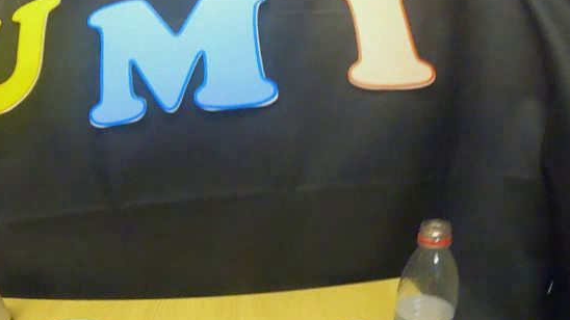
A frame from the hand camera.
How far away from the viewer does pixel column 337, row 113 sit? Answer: 566 mm.
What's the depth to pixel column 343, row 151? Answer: 567 mm.
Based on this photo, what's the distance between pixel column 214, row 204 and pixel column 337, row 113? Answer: 272 mm.
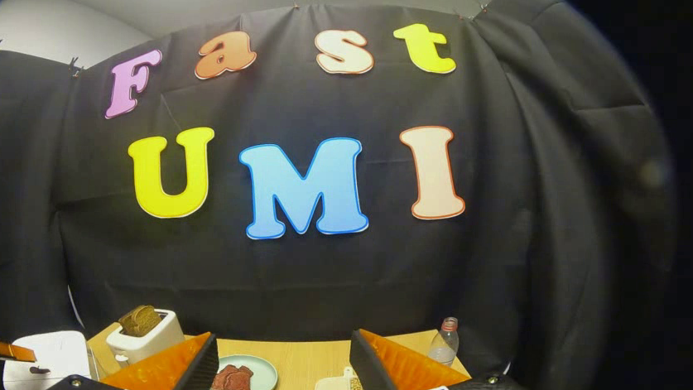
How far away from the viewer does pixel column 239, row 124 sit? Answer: 718 mm.
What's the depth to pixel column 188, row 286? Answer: 657 mm.
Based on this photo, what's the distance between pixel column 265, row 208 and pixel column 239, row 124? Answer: 296 mm.
